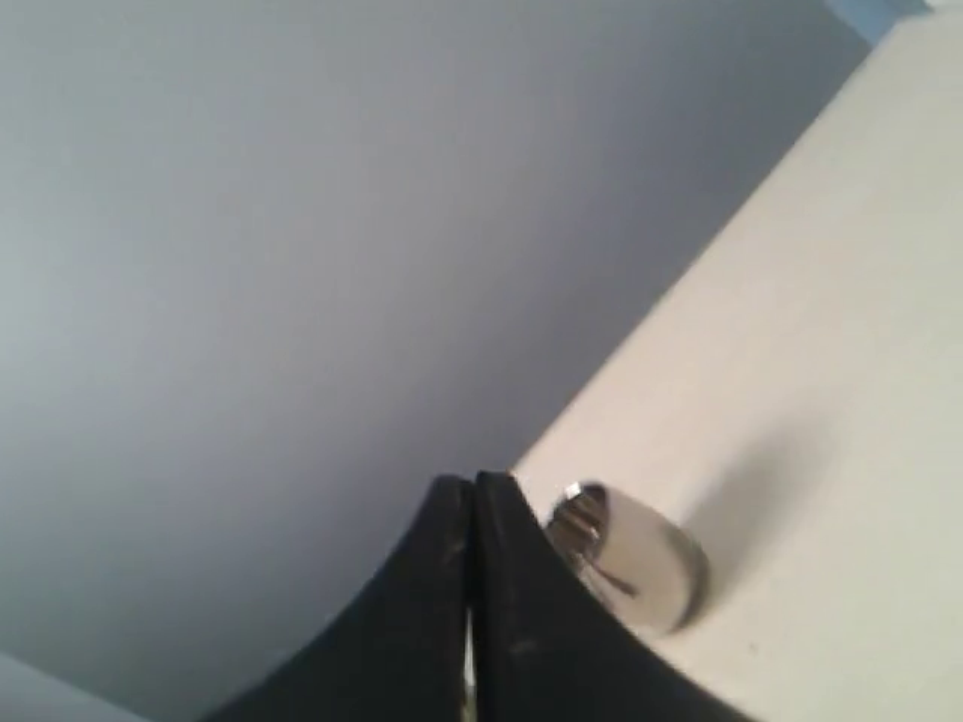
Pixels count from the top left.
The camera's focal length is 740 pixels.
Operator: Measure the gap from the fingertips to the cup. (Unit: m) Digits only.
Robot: 0.293
